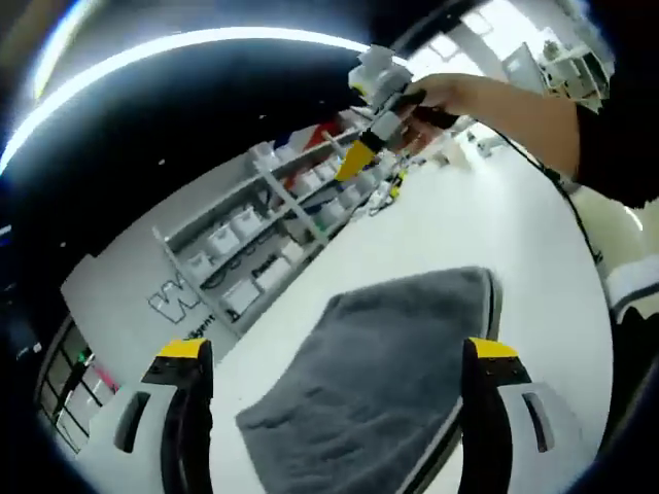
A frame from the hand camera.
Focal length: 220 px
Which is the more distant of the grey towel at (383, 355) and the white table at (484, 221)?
The white table sits farther back.

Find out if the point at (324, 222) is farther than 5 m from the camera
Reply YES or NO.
NO

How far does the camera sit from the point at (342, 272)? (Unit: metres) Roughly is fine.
I'd say 0.7 m.

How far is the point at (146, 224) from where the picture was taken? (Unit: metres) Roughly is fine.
Estimated at 2.1 m.

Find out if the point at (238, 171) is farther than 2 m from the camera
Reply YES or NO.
YES

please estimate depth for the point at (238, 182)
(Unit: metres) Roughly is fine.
I'd say 3.0 m.

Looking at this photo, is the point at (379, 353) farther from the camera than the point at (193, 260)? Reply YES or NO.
NO

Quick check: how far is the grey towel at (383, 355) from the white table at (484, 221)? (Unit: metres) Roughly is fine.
Around 0.3 m, point to point.

